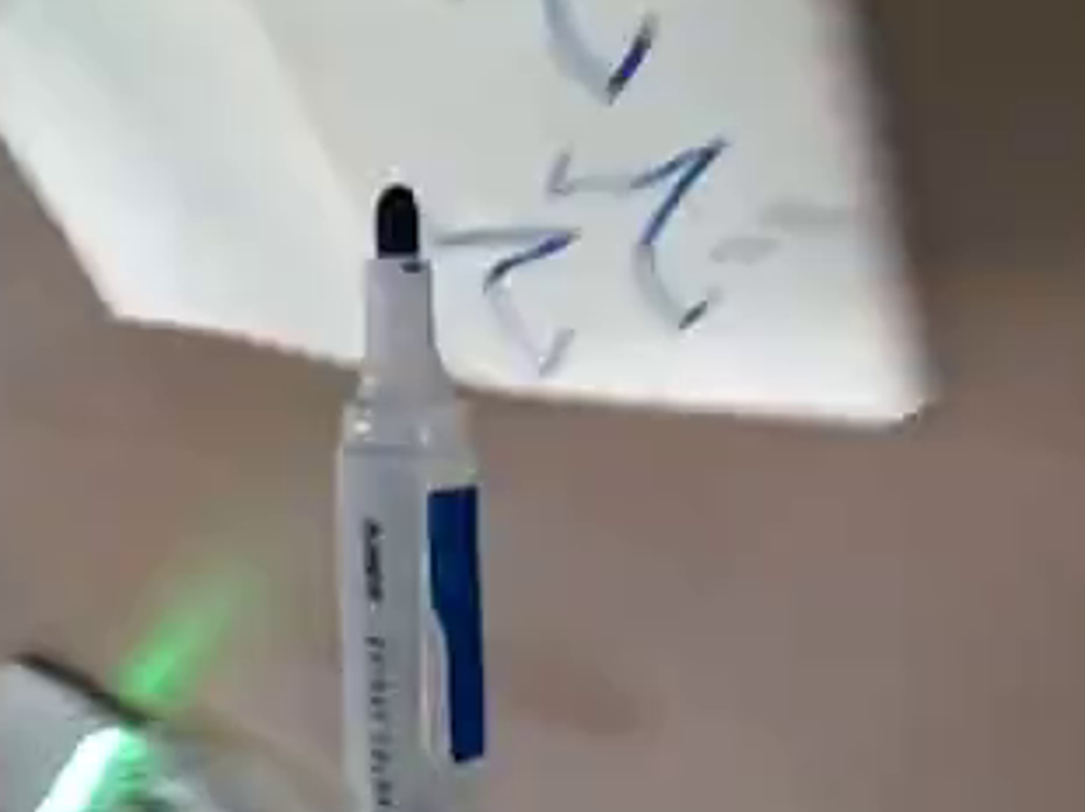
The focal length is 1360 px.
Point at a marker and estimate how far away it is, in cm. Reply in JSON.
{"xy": [414, 694], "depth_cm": 13.0}
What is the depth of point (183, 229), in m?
0.405
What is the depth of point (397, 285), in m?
0.130
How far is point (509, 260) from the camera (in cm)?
33.9
